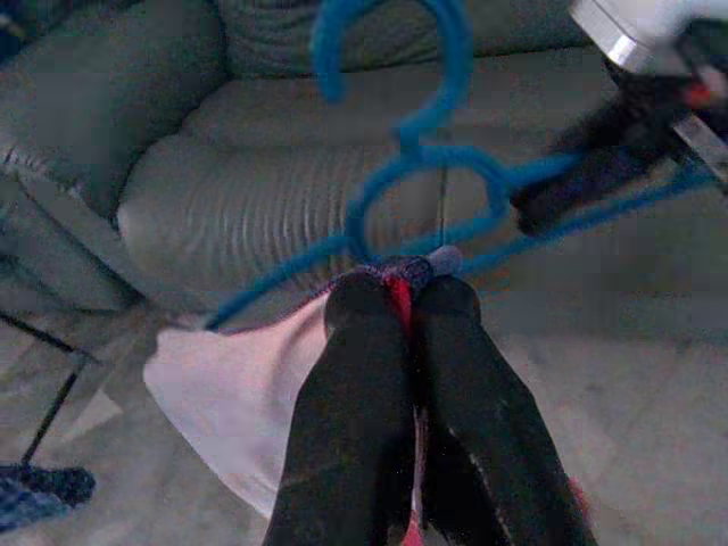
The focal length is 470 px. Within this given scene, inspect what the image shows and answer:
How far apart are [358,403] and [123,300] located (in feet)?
3.427

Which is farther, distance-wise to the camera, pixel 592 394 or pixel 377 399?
pixel 592 394

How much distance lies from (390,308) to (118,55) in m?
0.939

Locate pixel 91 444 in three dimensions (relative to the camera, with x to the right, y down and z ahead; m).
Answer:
(-0.535, 0.339, 0.882)

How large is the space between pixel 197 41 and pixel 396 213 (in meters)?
0.601

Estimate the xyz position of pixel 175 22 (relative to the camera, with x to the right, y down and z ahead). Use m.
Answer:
(-0.373, -0.485, 0.889)

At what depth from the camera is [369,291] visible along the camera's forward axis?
0.085 meters

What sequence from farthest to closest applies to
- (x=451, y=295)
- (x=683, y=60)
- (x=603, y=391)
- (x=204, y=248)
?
(x=603, y=391), (x=204, y=248), (x=683, y=60), (x=451, y=295)

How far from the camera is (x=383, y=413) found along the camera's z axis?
2.34 inches

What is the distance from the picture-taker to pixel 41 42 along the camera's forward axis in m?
0.872

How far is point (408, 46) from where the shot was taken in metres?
0.866

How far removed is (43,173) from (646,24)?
31.33 inches

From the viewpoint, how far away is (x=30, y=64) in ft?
2.676

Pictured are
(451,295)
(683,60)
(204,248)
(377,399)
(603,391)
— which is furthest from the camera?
(603,391)

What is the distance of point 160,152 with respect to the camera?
2.619 ft

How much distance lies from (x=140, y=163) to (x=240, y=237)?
10.37 inches

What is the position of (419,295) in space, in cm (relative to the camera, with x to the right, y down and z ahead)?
(1.0, 0.5, 8.8)

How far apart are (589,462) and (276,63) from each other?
36.74 inches

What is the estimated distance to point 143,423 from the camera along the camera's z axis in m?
0.897

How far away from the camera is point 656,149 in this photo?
0.649 ft

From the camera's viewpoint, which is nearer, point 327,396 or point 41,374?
point 327,396

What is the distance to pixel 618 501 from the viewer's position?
2.400 ft
